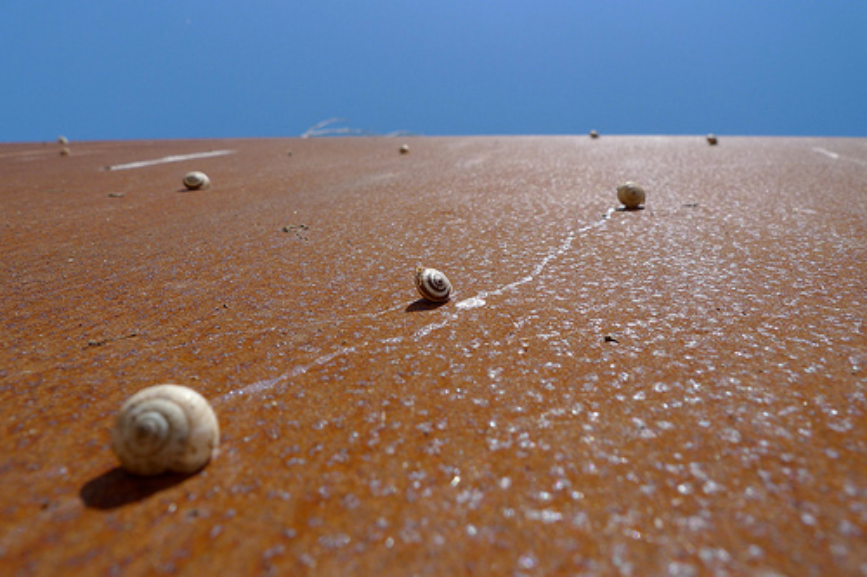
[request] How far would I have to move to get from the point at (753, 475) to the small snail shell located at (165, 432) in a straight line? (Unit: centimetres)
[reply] 8.4 cm.
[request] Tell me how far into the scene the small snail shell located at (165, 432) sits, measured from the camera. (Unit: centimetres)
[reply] 8.7 cm.
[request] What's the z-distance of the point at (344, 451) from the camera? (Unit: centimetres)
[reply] 9.3 cm.
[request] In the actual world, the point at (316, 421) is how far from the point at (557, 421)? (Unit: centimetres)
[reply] 4.0 cm.
